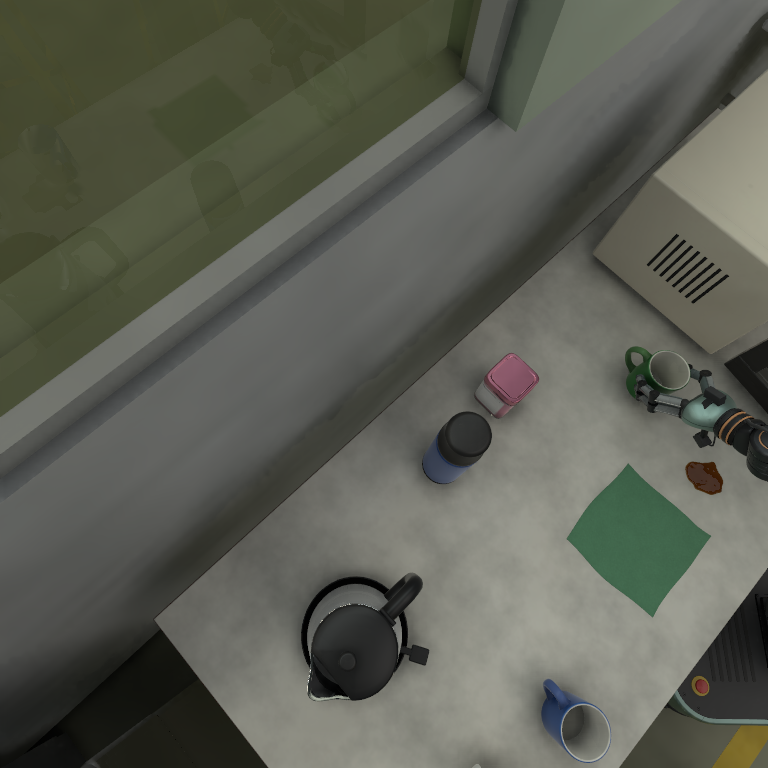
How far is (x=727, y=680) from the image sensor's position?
1.44m

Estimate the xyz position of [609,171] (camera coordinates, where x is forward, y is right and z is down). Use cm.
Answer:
(146.6, 61.5, -58.0)

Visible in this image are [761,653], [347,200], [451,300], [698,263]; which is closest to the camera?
[347,200]

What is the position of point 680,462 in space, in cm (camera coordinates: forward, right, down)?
(105.5, 58.2, 15.4)

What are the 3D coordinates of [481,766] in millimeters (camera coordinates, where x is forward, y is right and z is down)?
(876, 159, 624)

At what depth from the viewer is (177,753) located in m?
0.97

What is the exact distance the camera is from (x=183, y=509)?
0.92 m

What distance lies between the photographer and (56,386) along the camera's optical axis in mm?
504

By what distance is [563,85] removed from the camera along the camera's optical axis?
67.1 centimetres

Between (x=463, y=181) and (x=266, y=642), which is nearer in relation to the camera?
(x=463, y=181)

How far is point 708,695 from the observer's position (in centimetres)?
142.7

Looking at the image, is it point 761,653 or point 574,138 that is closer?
point 574,138

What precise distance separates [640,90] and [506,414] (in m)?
0.70

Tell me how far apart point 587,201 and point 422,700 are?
1.35m

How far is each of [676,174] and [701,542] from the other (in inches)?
26.44

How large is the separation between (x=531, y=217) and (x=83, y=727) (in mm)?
1842

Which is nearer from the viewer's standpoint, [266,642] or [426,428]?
[266,642]

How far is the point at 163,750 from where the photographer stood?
94.1cm

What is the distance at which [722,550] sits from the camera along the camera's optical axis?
100.5 centimetres

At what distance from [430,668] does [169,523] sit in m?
0.51

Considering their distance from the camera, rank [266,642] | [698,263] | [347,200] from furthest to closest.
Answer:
[698,263], [266,642], [347,200]

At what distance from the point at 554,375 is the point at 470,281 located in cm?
29.4

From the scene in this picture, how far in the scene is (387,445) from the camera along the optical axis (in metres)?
1.04
